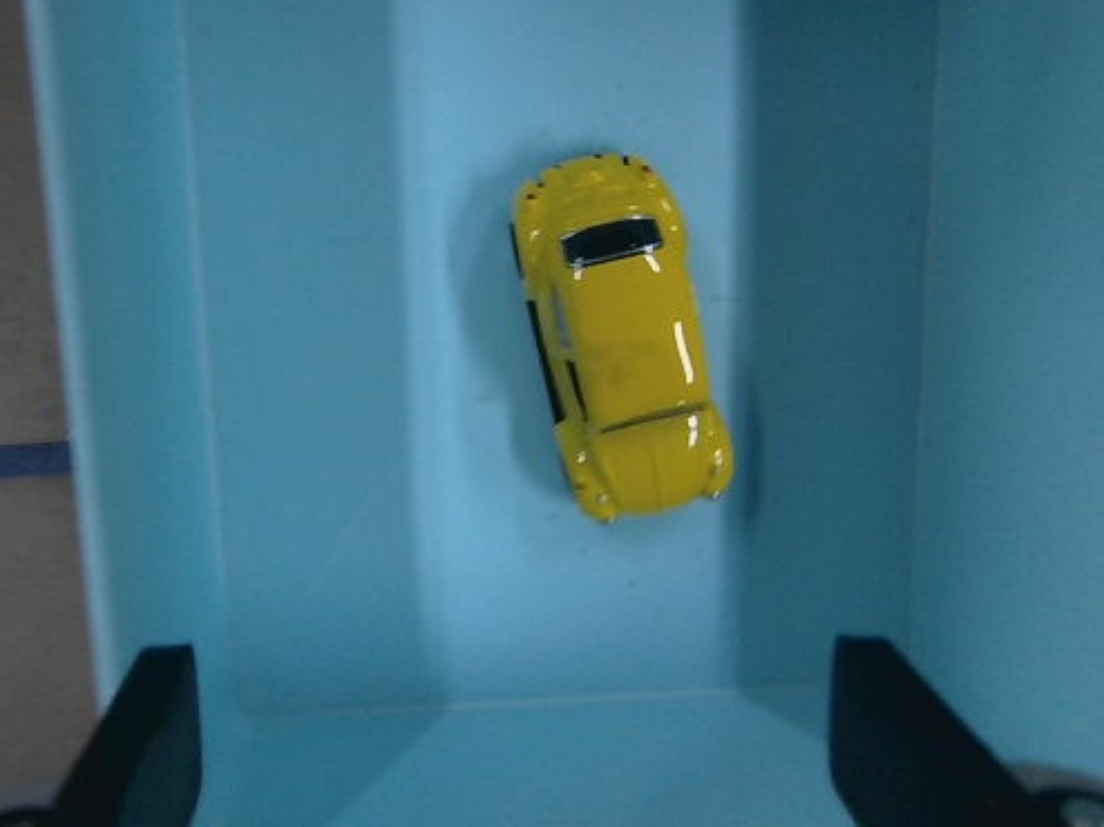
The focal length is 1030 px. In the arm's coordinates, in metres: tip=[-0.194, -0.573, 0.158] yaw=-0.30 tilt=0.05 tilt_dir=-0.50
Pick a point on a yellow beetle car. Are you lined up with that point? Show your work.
Yellow beetle car: pixel (597, 233)
Where the gripper would land: (448, 431)
Offset right in the picture ≈ 0.037 m
Offset up in the picture ≈ 0.062 m
Picture right, in the arm's axes = (cos(yaw), sin(yaw)) = (cos(-0.30), sin(-0.30)) = (0.955, -0.296)
Picture up, in the arm's axes = (-sin(yaw), cos(yaw)) = (0.296, 0.955)
Move = offset right × picture right + offset up × picture up = 0.037 × (0.955, -0.296) + 0.062 × (0.296, 0.955) = (0.054, 0.048) m
Target = tip + move = (-0.194, -0.573) + (0.054, 0.048) = (-0.140, -0.525) m
Distance to move = √(0.054² + 0.048²) = 0.072 m
Lined up (within 0.02 m)? 0.072 ≥ 0.02, so no
